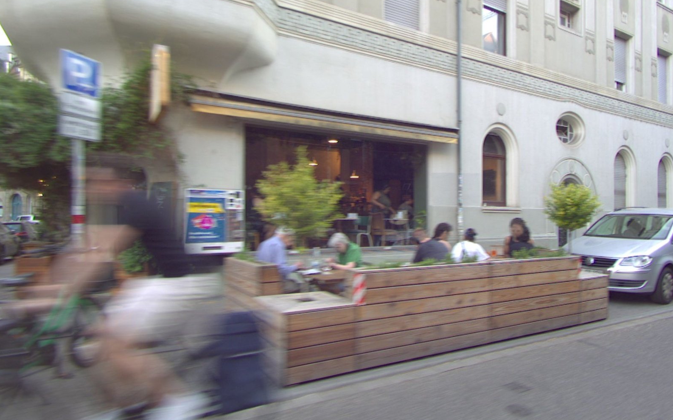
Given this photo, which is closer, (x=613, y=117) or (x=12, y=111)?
(x=12, y=111)

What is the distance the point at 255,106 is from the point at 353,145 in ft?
23.6

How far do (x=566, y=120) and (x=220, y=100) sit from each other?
35.8ft

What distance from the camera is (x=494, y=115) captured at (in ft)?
35.2

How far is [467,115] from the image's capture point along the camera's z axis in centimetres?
1023

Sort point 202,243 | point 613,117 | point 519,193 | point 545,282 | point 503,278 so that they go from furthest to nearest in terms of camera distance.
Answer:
point 613,117 → point 519,193 → point 545,282 → point 503,278 → point 202,243

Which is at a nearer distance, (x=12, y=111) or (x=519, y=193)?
(x=12, y=111)

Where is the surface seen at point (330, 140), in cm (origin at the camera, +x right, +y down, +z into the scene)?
(-19, -225, 1410)

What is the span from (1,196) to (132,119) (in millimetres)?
53092

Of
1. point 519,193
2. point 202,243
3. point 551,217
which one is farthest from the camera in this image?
point 519,193

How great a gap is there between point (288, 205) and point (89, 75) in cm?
288

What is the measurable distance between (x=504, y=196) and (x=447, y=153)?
2.61m

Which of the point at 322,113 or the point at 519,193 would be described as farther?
the point at 519,193

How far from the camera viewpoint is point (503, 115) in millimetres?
10905

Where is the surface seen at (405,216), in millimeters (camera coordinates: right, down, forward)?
(1713, 159, 10283)

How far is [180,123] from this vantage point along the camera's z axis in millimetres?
6997

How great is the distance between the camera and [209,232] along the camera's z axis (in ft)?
7.74

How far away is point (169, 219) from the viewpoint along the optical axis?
8.28 feet

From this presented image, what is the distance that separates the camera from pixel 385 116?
884cm

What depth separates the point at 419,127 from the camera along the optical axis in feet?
29.8

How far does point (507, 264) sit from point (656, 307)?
346cm

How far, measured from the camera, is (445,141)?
9.85 metres

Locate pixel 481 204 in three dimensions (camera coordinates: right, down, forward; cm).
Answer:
(366, -13, 1039)
